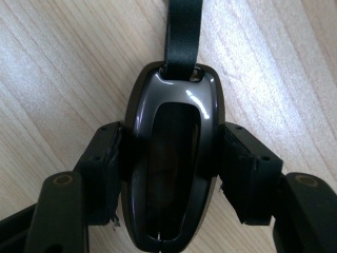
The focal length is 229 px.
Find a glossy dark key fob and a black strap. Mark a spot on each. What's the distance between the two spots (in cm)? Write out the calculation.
Glossy dark key fob: pixel (171, 158), depth ≈ 8.3 cm
Black strap: pixel (184, 32), depth ≈ 7.4 cm
Gap across the image ≈ 4.2 cm
Depth gap = 8.3 - 7.4 = 0.9 cm
Straight-line distance = sqrt(gap across the image^2 + depth gap^2) = sqrt(4.2^2 + 0.9^2) = 4.3 cm
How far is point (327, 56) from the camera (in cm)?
9.6
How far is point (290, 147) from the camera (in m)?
0.108
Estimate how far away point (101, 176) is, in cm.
7.0
